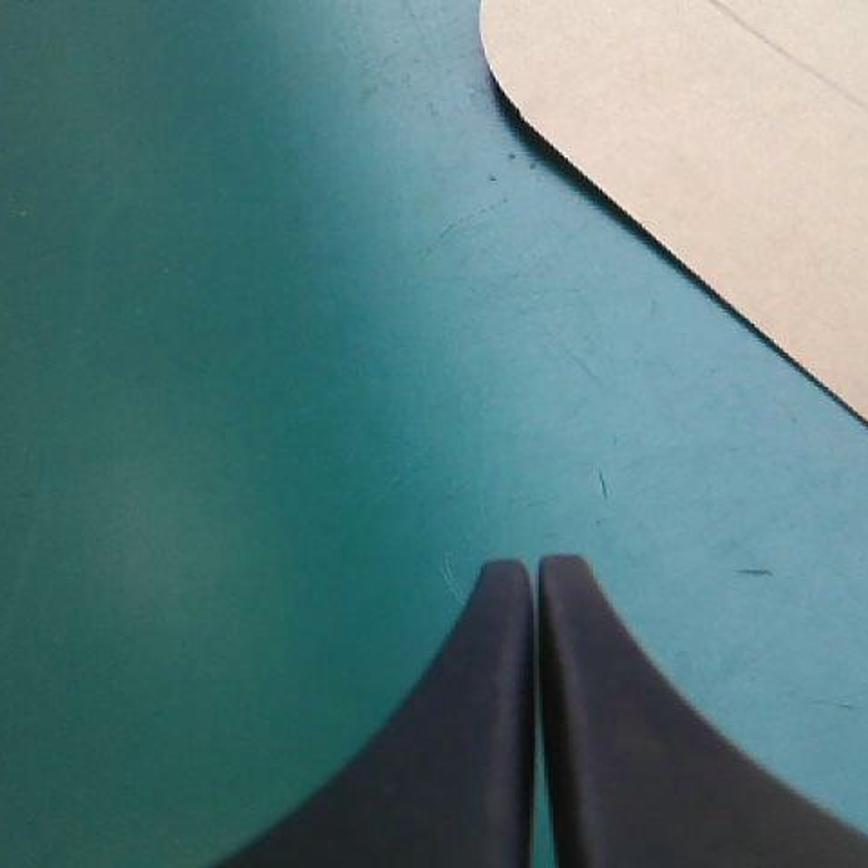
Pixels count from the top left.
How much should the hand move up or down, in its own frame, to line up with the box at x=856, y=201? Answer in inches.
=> up: 0.8
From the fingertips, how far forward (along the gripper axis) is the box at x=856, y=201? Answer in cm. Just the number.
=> 22.7
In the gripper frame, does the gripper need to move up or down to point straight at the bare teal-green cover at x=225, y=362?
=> down
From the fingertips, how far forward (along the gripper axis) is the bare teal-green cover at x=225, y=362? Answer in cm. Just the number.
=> 20.0
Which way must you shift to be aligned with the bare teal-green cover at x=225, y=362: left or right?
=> left
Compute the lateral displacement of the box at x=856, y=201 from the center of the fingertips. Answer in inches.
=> right: 4.8
